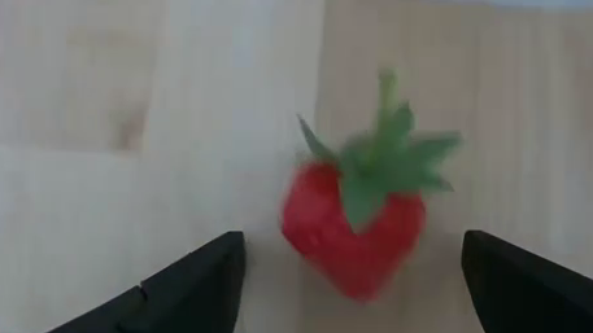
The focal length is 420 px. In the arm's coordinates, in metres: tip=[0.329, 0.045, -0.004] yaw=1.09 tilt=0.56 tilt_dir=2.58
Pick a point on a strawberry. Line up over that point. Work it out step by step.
Strawberry: at (354, 206)
Where the gripper would land: (357, 254)
Gap right in the image ≈ -0.003 m
Gap up in the image ≈ 0.008 m
Image right, in the arm's axes = (cos(yaw), sin(yaw)) = (cos(1.09), sin(1.09)) = (0.462, 0.887)
Image up, in the arm's axes = (-sin(yaw), cos(yaw)) = (-0.887, 0.462)
Move = gap right * image right + gap up * image up = -0.003 * (0.462, 0.887) + 0.008 * (-0.887, 0.462) = (-0.008, 0.001) m
Goal = tip + move = (0.329, 0.045) + (-0.008, 0.001) = (0.321, 0.046) m
Distance to move = sqrt((-0.008)^2 + 0.001^2) = 0.008 m
Lined up already (within 0.02 m)? 0.008 < 0.02, so yes
